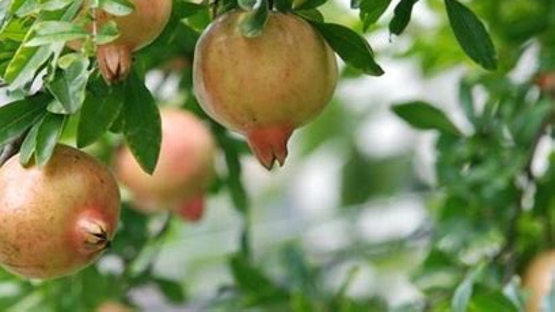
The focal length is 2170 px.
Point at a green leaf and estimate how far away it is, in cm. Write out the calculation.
Location: (141, 122)
Edge pixels: (133, 71), (149, 172)
Size in the image = sqrt((149 - 133)**2 + (172 - 71)**2) = 102 px
Real size ~ 6.4 cm
Depth = focal length * real size / size in the image = 2170 * 6.4 / 102 = 136.2 cm
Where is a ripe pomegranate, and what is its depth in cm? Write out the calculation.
Location: (263, 79)
Edge pixels: (197, 45), (322, 109)
Size in the image = sqrt((322 - 197)**2 + (109 - 45)**2) = 140 px
Real size ~ 8.2 cm
Depth = focal length * real size / size in the image = 2170 * 8.2 / 140 = 127.1 cm
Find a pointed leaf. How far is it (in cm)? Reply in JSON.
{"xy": [4, 125], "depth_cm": 128.9}
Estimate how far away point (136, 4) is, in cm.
119.5
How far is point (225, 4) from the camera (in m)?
1.318
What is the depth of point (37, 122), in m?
1.277
